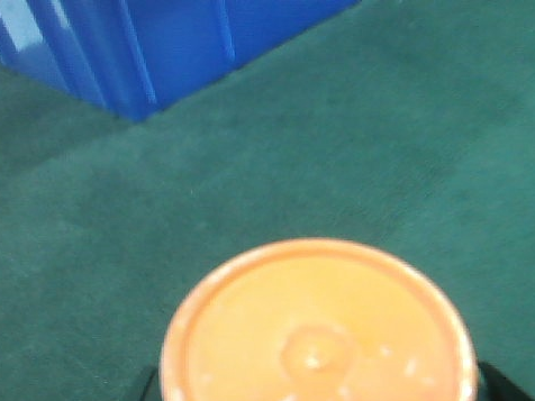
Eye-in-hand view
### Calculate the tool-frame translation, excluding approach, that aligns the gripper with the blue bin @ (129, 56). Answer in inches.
5.6 inches to the left; 2.2 inches up

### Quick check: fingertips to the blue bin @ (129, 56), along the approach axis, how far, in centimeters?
about 39.3 centimeters

